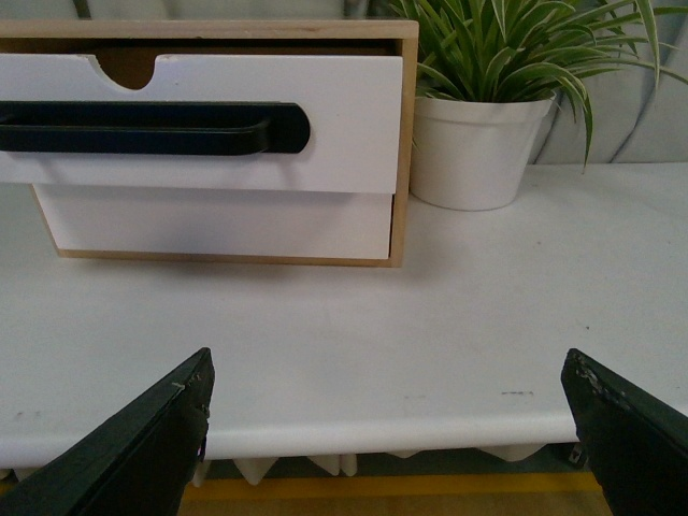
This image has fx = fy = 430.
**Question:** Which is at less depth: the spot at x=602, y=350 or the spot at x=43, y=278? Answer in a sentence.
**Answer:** In the comparison between the spot at x=602, y=350 and the spot at x=43, y=278, the closer to the camera is the spot at x=602, y=350.

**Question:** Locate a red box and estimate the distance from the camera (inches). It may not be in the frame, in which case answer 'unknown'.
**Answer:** unknown

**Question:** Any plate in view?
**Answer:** No.

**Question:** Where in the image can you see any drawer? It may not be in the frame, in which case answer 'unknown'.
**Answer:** x=216, y=123

